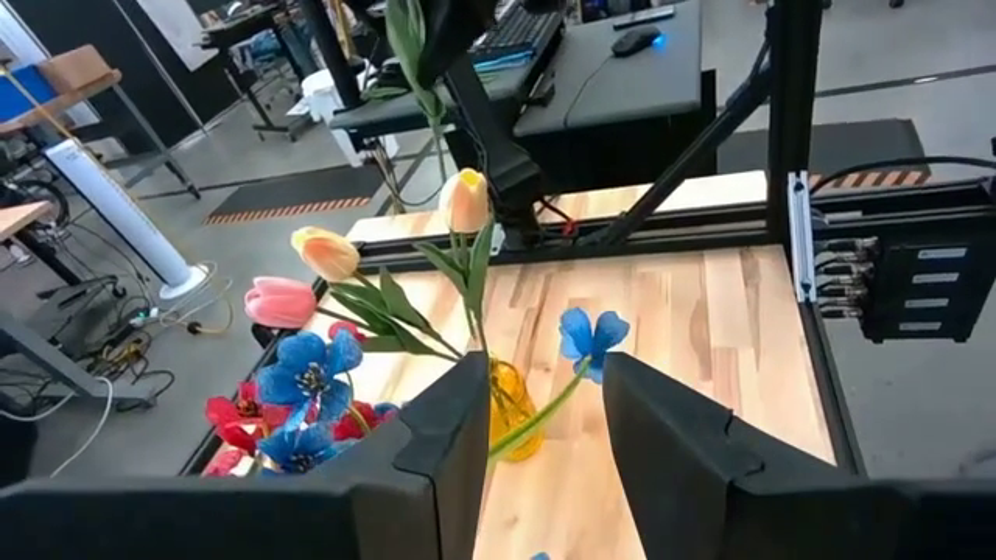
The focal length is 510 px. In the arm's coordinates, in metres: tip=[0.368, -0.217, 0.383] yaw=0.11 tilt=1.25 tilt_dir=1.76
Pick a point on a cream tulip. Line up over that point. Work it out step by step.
Cream tulip: pixel (464, 209)
Going straight down, the gripper lands: below the picture
Offset right in the picture ~ -0.053 m
Offset up in the picture ~ 0.212 m
Picture right, in the arm's axes = (cos(yaw), sin(yaw)) = (cos(0.11), sin(0.11)) = (0.994, 0.110)
Picture up, in the arm's axes = (-sin(yaw), cos(yaw)) = (-0.110, 0.994)
Move = offset right * picture right + offset up * picture up = -0.053 * (0.994, 0.110) + 0.212 * (-0.110, 0.994) = (-0.076, 0.205) m
Target = tip + move = (0.368, -0.217) + (-0.076, 0.205) = (0.292, -0.012) m
Distance to move = sqrt((-0.076)**2 + 0.205**2) = 0.219 m
Lined up before moving (within 0.02 m)? 0.219 >= 0.02, so no
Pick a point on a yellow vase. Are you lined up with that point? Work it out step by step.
Yellow vase: pixel (509, 388)
Going straight down, the gripper lands: below the picture
Offset right in the picture ~ -0.072 m
Offset up in the picture ~ 0.247 m
Picture right, in the arm's axes = (cos(yaw), sin(yaw)) = (cos(0.11), sin(0.11)) = (0.994, 0.110)
Picture up, in the arm's axes = (-sin(yaw), cos(yaw)) = (-0.110, 0.994)
Move = offset right * picture right + offset up * picture up = -0.072 * (0.994, 0.110) + 0.247 * (-0.110, 0.994) = (-0.099, 0.238) m
Target = tip + move = (0.368, -0.217) + (-0.099, 0.238) = (0.269, 0.021) m
Distance to move = sqrt((-0.099)**2 + 0.238**2) = 0.258 m
Lined up (within 0.02 m)? 0.258 >= 0.02, so no
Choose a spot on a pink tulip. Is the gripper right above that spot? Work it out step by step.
Pink tulip: pixel (282, 304)
Going straight down, the gripper lands: below the picture
Offset right in the picture ~ -0.191 m
Offset up in the picture ~ 0.188 m
Picture right, in the arm's axes = (cos(yaw), sin(yaw)) = (cos(0.11), sin(0.11)) = (0.994, 0.110)
Picture up, in the arm's axes = (-sin(yaw), cos(yaw)) = (-0.110, 0.994)
Move = offset right * picture right + offset up * picture up = -0.191 * (0.994, 0.110) + 0.188 * (-0.110, 0.994) = (-0.211, 0.166) m
Target = tip + move = (0.368, -0.217) + (-0.211, 0.166) = (0.157, -0.051) m
Distance to move = sqrt((-0.211)**2 + 0.166**2) = 0.268 m
Lined up (within 0.02 m)? 0.268 >= 0.02, so no
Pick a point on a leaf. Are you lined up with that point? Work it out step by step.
Leaf: pixel (455, 277)
Going straight down, the gripper lands: below the picture
Offset right in the picture ~ -0.082 m
Offset up in the picture ~ 0.235 m
Picture right, in the arm's axes = (cos(yaw), sin(yaw)) = (cos(0.11), sin(0.11)) = (0.994, 0.110)
Picture up, in the arm's axes = (-sin(yaw), cos(yaw)) = (-0.110, 0.994)
Move = offset right * picture right + offset up * picture up = -0.082 * (0.994, 0.110) + 0.235 * (-0.110, 0.994) = (-0.107, 0.225) m
Target = tip + move = (0.368, -0.217) + (-0.107, 0.225) = (0.261, 0.008) m
Distance to move = sqrt((-0.107)**2 + 0.225**2) = 0.249 m
Lined up (within 0.02 m)? 0.249 >= 0.02, so no
